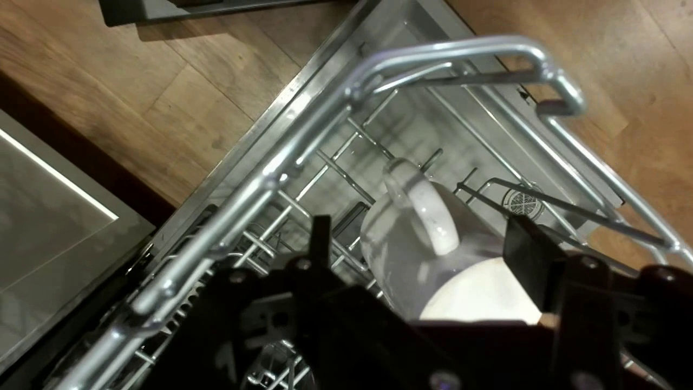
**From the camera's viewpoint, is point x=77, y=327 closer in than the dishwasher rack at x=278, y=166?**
no

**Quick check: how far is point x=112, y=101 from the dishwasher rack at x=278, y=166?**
87.4 centimeters

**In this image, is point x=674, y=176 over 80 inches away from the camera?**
no

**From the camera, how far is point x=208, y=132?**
85.0 centimeters

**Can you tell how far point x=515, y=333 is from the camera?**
9.4 centimeters

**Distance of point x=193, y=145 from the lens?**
85.4 centimeters

